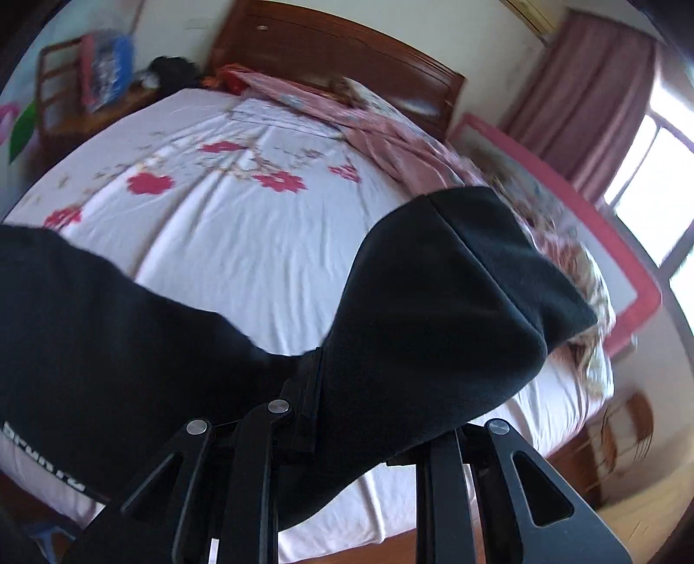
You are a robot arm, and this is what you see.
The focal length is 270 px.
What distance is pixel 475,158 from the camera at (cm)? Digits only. 147.4
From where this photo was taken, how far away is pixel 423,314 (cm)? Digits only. 8.2
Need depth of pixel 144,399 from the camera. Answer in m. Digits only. 0.167
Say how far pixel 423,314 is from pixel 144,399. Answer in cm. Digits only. 23.3
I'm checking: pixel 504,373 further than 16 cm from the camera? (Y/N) N
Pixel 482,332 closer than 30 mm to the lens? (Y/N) N
